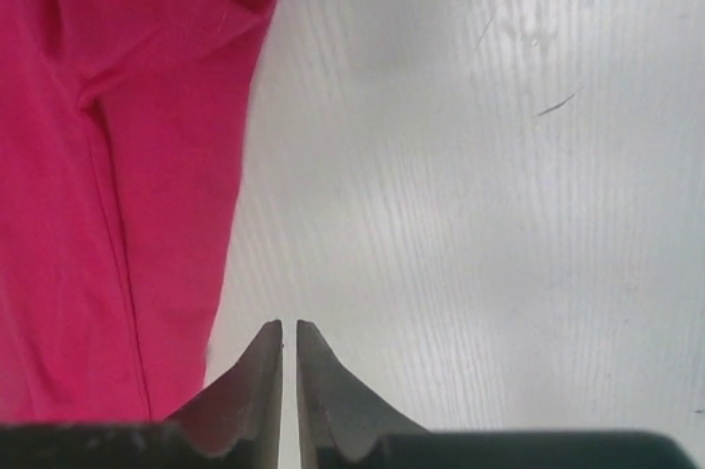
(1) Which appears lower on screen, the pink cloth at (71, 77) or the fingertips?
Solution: the fingertips
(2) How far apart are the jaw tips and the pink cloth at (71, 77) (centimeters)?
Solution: 12.9 centimeters
